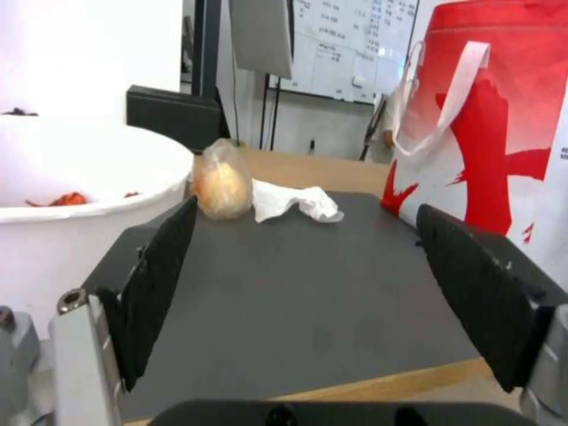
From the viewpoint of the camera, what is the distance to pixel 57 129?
33.2 cm

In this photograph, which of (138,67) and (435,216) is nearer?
(435,216)

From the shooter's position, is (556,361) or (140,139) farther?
(140,139)

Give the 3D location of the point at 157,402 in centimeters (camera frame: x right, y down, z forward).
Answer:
(-8.7, 9.8, 19.7)

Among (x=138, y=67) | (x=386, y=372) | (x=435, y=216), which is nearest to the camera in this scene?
(x=435, y=216)

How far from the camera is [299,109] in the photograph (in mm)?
3394

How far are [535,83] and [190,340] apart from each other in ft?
1.427

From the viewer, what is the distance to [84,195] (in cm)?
34.1

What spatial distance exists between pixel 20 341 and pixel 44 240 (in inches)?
5.11

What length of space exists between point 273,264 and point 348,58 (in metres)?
3.272

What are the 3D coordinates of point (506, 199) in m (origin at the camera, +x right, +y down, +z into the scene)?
(0.286, -0.014, 0.365)

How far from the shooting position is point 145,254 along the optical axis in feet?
0.279

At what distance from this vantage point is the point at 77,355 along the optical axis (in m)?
0.060

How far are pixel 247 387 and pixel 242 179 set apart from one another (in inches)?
10.45

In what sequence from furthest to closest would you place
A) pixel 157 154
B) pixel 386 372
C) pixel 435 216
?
pixel 157 154, pixel 386 372, pixel 435 216

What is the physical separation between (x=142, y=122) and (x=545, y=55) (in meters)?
0.681

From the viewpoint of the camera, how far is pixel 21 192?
300mm

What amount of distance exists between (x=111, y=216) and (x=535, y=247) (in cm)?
46.9

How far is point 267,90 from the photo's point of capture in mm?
3061

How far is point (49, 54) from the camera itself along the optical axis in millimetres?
654

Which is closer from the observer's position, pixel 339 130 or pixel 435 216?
pixel 435 216

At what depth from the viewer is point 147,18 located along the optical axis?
0.688m

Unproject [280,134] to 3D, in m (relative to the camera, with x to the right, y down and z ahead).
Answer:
(-0.032, -0.713, 3.408)
